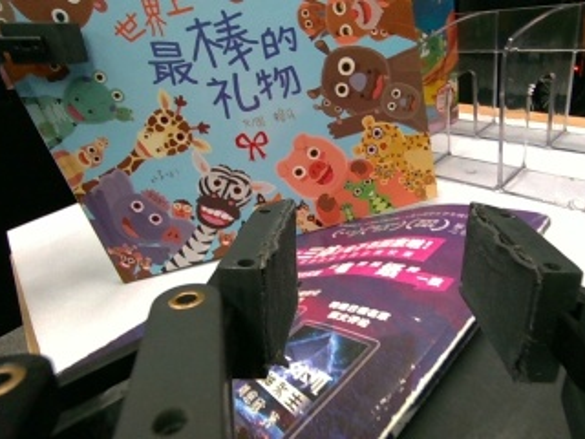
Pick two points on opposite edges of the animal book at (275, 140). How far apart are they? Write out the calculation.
Physical span ≈ 26.9 cm
Endpoints: (44, 140), (428, 140)
Span in pixels = 428 − 44 = 384 px
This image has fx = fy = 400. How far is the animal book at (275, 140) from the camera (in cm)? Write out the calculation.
Distance = focal length × physical span / span in pixels = 400 × 26.9 / 384 = 28.0 cm
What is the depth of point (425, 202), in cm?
34.3
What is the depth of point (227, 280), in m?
0.07
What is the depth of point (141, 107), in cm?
26.2
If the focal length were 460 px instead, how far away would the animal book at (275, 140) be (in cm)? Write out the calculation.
Distance = focal length × physical span / span in pixels = 460 × 26.9 / 384 = 32.2 cm
